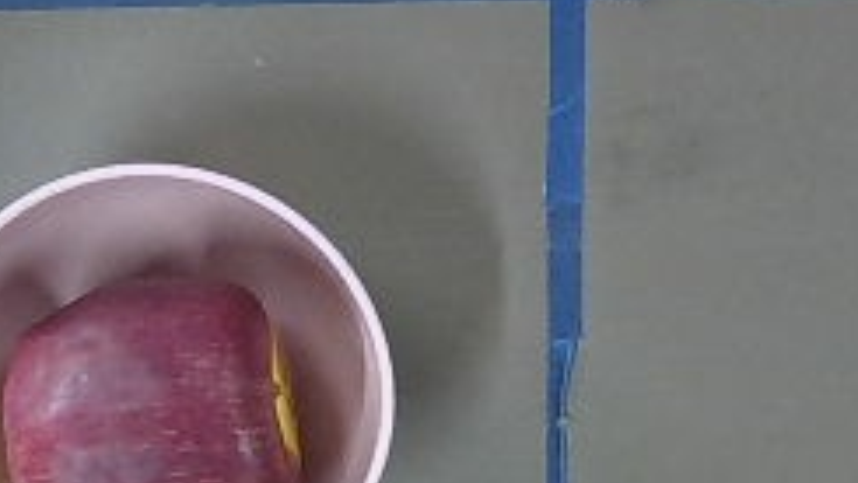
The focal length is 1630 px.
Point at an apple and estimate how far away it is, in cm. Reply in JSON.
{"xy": [148, 400], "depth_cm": 39.3}
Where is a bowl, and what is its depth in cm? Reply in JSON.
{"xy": [110, 225], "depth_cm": 44.6}
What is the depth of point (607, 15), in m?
0.439
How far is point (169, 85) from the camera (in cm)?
44.5
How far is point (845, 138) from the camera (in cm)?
44.7
